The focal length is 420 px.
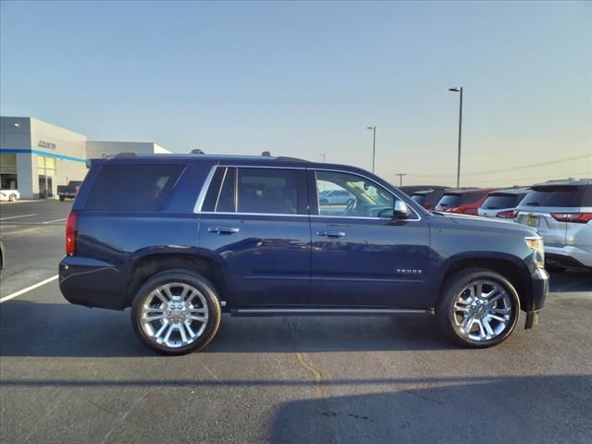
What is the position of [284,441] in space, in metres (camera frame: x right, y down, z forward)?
(-0.08, 1.46, 2.77)

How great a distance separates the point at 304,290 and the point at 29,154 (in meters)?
45.1

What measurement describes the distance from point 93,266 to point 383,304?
2.96 metres

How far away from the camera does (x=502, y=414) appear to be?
10.2 feet

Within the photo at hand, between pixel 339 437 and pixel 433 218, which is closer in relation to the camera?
pixel 339 437

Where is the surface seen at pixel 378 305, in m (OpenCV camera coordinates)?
(0.87, 0.88, 4.36)

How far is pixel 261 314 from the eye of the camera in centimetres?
425

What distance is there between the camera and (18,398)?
11.0ft

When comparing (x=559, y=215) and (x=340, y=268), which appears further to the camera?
(x=559, y=215)

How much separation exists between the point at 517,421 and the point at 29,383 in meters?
3.93

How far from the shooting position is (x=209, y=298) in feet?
13.5

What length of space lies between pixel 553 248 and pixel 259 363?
5.41m

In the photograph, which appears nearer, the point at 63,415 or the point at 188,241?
the point at 63,415

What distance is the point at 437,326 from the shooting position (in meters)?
5.11

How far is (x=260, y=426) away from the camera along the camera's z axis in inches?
115

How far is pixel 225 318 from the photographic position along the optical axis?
5316mm

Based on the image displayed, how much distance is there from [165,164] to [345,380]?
2.77m

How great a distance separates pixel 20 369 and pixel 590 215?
25.4ft

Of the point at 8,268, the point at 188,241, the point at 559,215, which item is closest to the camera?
the point at 188,241

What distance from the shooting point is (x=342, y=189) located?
176 inches

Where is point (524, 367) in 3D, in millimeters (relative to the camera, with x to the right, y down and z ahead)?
(2140, 1362, 3898)

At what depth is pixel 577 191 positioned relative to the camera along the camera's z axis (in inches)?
266

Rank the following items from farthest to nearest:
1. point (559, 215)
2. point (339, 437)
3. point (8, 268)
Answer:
1. point (8, 268)
2. point (559, 215)
3. point (339, 437)
